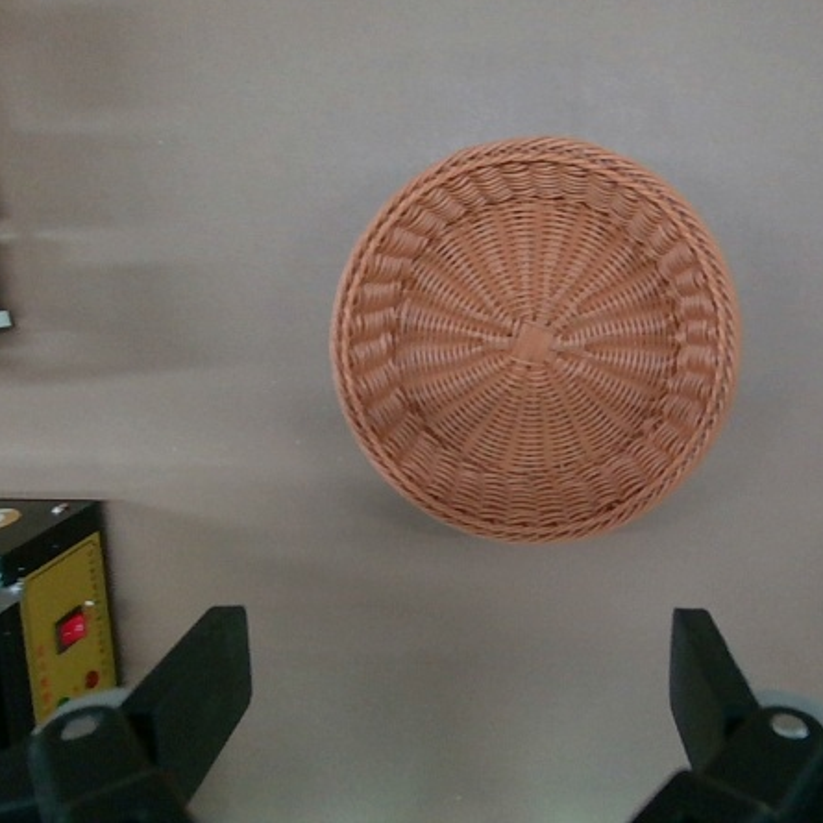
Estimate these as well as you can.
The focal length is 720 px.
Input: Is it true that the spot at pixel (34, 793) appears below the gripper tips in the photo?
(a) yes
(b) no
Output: a
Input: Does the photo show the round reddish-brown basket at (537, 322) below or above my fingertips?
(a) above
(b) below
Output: a
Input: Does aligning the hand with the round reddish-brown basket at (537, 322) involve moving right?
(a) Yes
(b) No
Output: a
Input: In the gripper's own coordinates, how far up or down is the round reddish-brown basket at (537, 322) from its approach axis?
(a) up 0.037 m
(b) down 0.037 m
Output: a
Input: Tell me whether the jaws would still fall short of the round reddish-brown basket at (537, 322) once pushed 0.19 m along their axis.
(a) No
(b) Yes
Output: b
